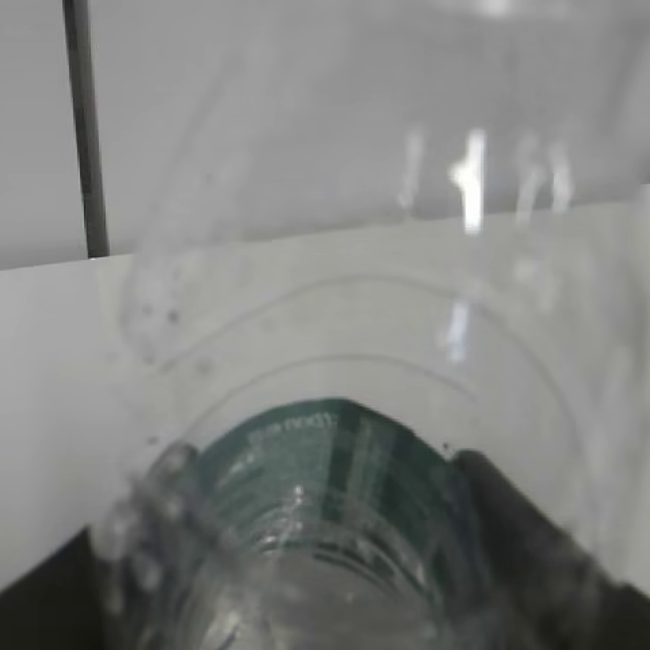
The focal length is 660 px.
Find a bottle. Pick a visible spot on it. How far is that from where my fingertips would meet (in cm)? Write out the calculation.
Where the fingertips would meet: pixel (328, 478), depth ≈ 12.0 cm
Bottle: pixel (386, 283), depth ≈ 29.5 cm
Forward = object depth - fingertip depth = 29.5 - 12.0 = 17.5 cm
Right of the fingertips ≈ 2.9 cm
Down from the fingertips ≈ -4.0 cm
Straight-line distance = √(forward² + right² + down²) = √(17.5² + 2.9² + (-4.0)²) = 18.2 cm
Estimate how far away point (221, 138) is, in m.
0.282
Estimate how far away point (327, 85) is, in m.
0.290
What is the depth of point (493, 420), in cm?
23.5
